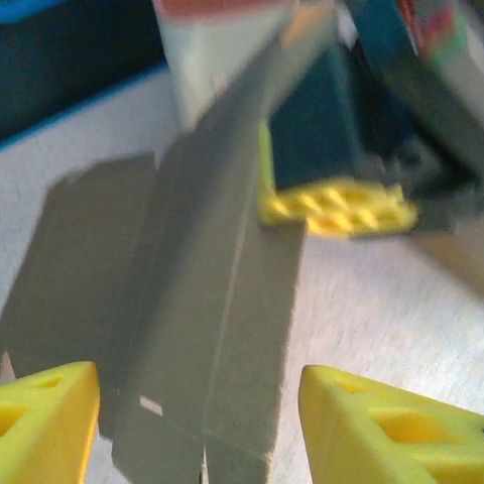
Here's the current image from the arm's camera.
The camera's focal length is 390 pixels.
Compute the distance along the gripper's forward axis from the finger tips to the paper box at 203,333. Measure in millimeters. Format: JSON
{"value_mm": 63}
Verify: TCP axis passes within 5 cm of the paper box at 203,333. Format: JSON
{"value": true}
